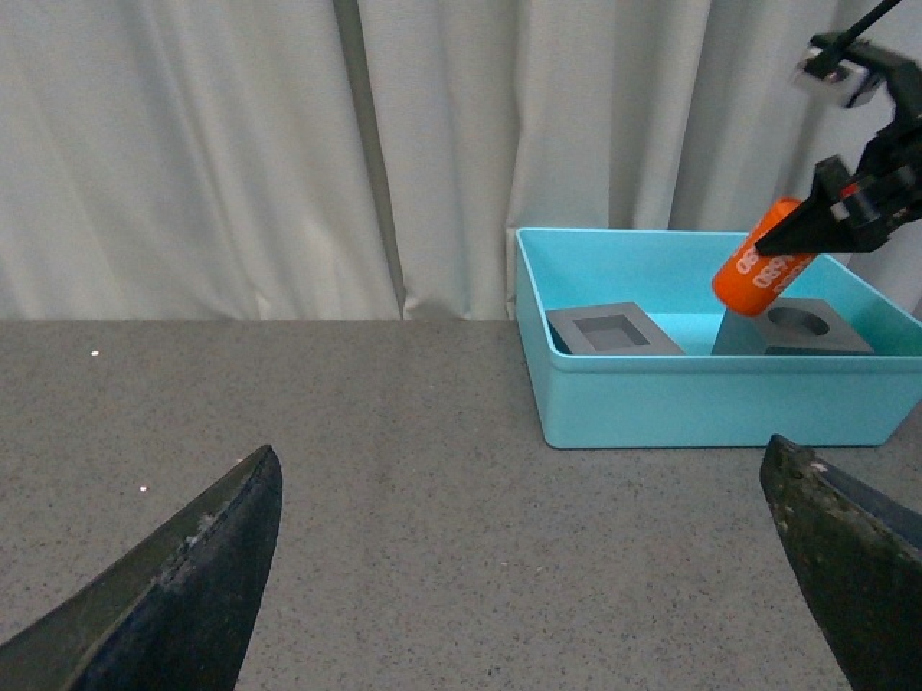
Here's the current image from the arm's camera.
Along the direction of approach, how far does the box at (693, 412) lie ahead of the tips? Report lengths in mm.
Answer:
Along where the gripper points, the separation between its tips and the box at (693, 412) is 294 mm.
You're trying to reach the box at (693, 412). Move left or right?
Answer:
The box at (693, 412) lies to the gripper's right.
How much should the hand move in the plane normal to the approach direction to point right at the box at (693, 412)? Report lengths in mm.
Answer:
The alignment correction needed for the box at (693, 412) in the gripper's own frame is 177 mm to the right and 202 mm down.
